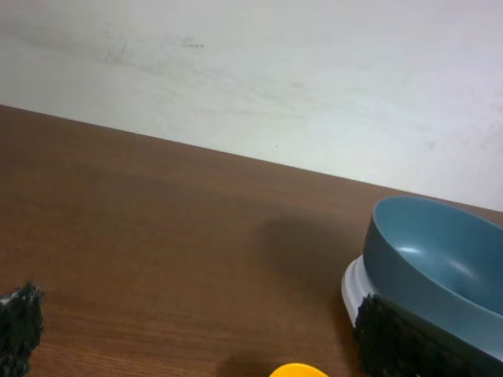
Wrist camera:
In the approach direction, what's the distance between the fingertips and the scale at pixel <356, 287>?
About 19 cm, forward only.
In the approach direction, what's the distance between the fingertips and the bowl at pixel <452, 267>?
About 22 cm, forward only.
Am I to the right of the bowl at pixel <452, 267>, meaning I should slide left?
No
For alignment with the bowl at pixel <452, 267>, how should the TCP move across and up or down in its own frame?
Go 27 cm right and 16 cm down.
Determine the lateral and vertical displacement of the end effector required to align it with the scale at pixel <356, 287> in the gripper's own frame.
Go 15 cm right and 16 cm down.
